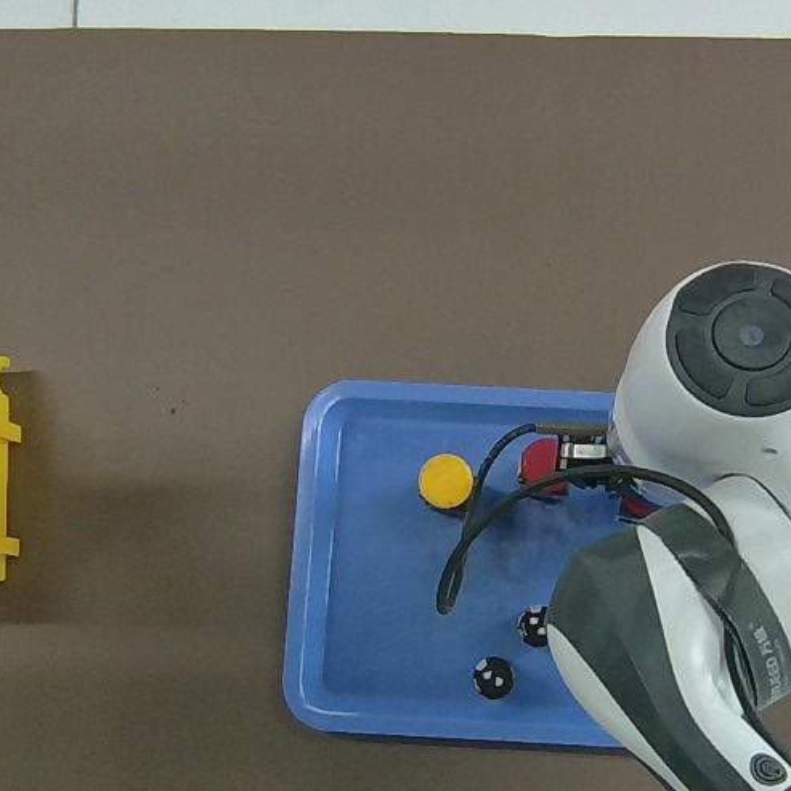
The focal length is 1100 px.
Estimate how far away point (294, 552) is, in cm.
83.4
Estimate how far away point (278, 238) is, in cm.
88.5
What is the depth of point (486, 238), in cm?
88.3
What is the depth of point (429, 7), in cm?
90.6
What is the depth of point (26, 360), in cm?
86.6
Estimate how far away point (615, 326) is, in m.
0.88
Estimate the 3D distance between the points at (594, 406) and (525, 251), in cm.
14.4
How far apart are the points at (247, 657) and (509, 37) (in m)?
0.54
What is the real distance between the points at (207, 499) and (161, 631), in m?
0.11
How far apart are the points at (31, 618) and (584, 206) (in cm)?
53.8
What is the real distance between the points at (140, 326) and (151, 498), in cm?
13.9
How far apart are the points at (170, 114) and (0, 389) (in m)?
0.26
